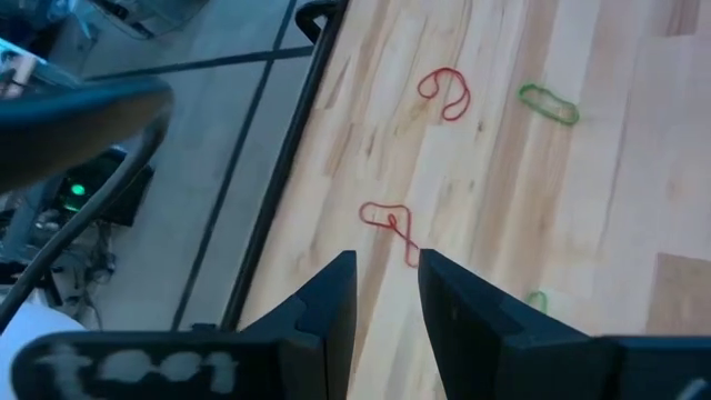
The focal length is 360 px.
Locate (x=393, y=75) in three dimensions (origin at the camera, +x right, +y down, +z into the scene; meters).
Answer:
(0.055, -0.197, 0.549)

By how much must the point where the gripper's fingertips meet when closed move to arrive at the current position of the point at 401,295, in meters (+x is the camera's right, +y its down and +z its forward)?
(0.043, 0.092, 0.328)

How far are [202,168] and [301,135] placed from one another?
6.146ft

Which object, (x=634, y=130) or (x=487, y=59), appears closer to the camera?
(x=634, y=130)

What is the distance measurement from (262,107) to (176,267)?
3.564ft

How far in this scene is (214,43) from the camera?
102.66 inches

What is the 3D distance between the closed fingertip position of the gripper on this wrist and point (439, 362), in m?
0.030

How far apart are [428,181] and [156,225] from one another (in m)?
2.420

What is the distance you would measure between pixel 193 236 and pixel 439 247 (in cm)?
202.5

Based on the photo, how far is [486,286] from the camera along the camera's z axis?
8.0cm

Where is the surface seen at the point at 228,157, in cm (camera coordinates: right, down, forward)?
(-77.7, -28.0, 215.5)

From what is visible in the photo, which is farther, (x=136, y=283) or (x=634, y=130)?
(x=136, y=283)

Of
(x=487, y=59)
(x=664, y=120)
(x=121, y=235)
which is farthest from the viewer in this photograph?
(x=121, y=235)

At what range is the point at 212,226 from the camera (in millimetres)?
2059

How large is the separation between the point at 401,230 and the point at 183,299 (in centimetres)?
193.8

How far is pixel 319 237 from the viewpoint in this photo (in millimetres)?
531

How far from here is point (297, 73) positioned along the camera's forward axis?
200.8 centimetres

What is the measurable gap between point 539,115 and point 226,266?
1788mm

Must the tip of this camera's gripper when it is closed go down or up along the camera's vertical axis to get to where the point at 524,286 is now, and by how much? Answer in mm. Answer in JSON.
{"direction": "down", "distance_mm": 66}

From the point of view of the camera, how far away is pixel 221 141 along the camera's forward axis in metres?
2.234

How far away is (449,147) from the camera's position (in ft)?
1.518

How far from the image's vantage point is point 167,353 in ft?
0.114

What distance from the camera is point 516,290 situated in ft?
1.223

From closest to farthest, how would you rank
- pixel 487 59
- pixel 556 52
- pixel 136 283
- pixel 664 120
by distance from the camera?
pixel 664 120
pixel 556 52
pixel 487 59
pixel 136 283

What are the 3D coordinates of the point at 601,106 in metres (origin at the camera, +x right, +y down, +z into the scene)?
(0.260, -0.105, 0.381)

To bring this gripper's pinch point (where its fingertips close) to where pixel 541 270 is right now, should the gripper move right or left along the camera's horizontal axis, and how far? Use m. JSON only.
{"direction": "right", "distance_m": 0.177}

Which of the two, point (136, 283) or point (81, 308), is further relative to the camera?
point (81, 308)
